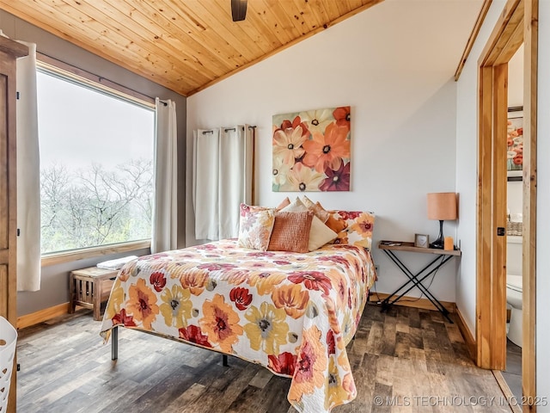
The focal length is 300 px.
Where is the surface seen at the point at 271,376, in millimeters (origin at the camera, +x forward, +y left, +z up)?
(1852, 24, -1054)

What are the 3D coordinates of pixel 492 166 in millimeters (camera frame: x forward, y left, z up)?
(1981, -1448, 266)

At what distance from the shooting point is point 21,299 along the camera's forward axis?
8.35 ft

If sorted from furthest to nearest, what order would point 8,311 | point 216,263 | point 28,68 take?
point 28,68 → point 216,263 → point 8,311

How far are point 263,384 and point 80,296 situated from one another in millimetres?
2123

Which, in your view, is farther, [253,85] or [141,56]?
[253,85]

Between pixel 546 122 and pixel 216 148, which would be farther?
pixel 216 148

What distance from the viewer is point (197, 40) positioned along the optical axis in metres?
3.21

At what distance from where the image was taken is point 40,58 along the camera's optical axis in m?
2.57

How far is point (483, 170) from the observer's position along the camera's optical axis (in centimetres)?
202

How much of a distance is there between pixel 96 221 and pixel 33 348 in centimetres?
135

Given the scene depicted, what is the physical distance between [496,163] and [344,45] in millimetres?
2205

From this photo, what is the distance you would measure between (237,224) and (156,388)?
2.30 meters

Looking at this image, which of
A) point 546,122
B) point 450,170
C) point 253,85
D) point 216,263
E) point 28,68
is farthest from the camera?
point 253,85

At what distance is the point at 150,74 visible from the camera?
3.59 m

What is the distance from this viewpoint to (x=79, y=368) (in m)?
1.92

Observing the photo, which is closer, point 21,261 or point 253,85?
point 21,261

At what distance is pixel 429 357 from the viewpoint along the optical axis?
2.10 meters

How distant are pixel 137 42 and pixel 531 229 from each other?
3.49 meters

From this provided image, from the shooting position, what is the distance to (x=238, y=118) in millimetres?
3973

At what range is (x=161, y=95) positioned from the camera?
387 centimetres

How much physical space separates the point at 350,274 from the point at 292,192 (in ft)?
5.79

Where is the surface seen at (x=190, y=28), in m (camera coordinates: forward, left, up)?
(3.00, 0.85, 1.78)
